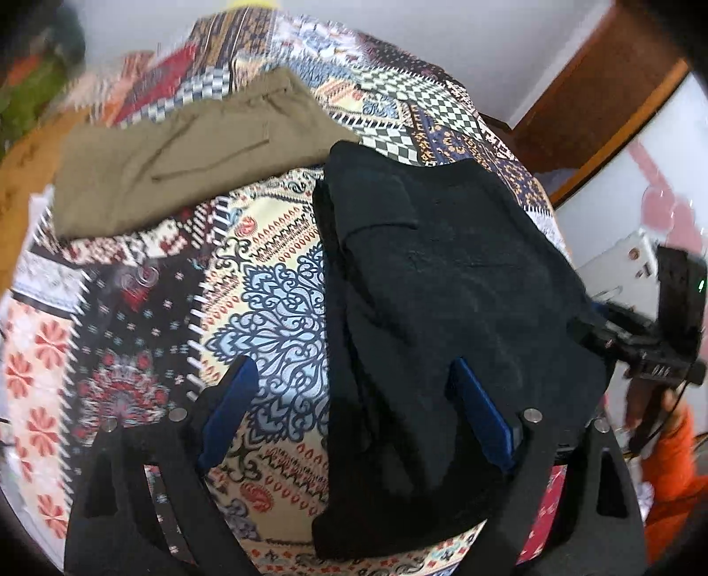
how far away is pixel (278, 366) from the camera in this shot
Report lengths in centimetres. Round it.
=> 13 cm
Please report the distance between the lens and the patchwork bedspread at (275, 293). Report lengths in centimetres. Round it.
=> 16 cm
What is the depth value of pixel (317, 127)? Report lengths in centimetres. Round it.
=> 22 cm
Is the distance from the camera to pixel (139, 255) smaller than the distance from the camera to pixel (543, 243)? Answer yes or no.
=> yes
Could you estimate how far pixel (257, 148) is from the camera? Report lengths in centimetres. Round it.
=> 20 cm
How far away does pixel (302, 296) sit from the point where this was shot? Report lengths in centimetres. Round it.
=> 16 cm
